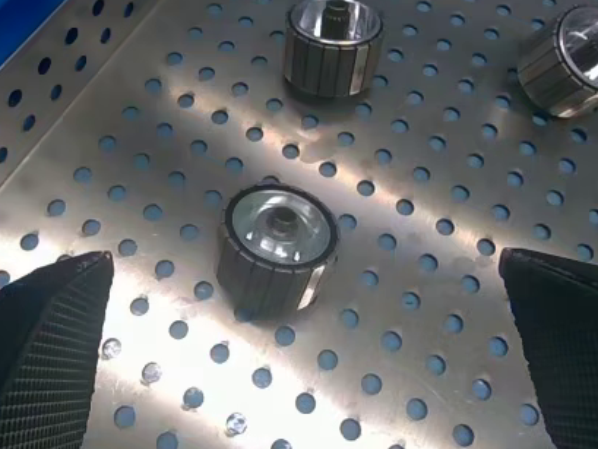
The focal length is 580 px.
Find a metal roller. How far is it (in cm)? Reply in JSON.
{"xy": [332, 31], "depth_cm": 23.1}
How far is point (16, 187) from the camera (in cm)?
22.1
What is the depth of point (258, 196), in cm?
19.7
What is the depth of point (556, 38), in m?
0.23
